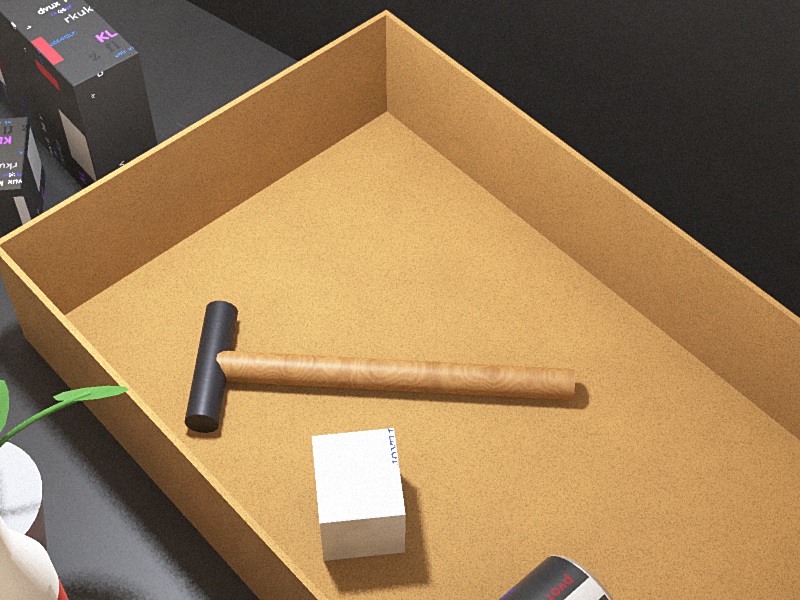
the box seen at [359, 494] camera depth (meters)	0.952
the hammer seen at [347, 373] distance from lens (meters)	1.058
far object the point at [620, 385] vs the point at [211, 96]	point at [211, 96]
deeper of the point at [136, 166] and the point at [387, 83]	point at [387, 83]
